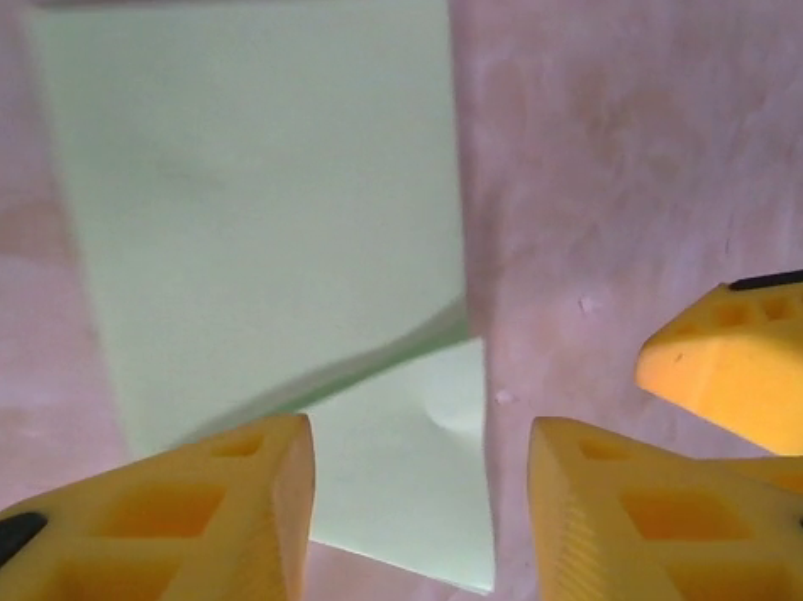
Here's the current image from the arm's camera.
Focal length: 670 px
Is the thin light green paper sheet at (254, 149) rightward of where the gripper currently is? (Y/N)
N
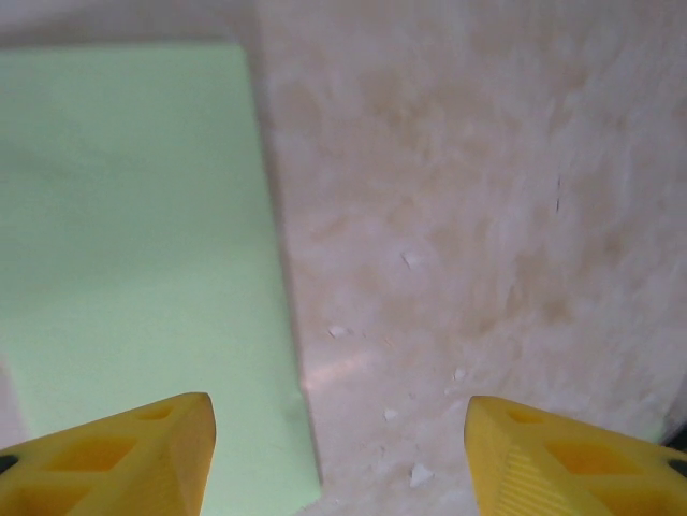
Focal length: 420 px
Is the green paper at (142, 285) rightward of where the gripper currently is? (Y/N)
N
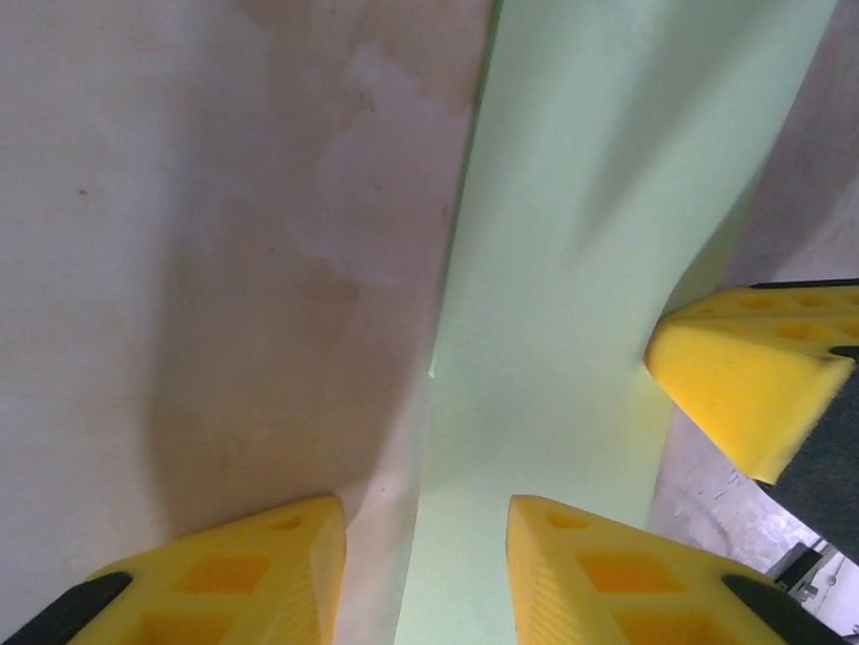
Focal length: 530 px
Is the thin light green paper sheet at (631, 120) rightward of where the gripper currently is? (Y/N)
Y
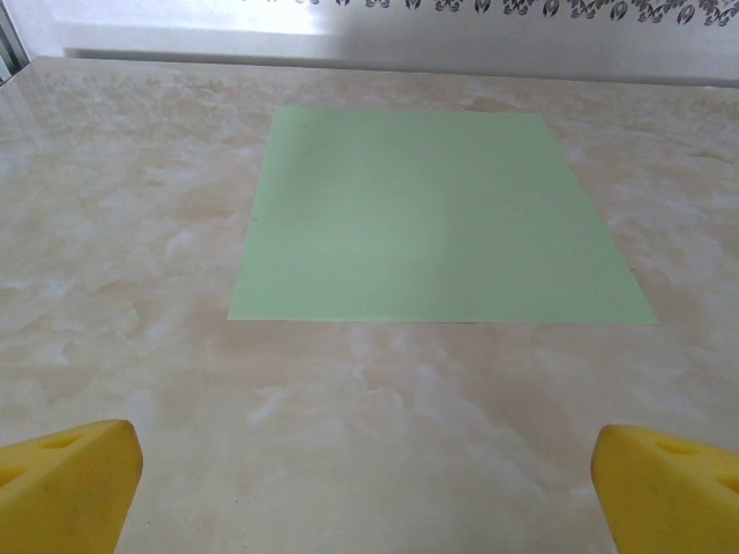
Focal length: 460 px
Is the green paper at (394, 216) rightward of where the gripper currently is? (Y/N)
Y
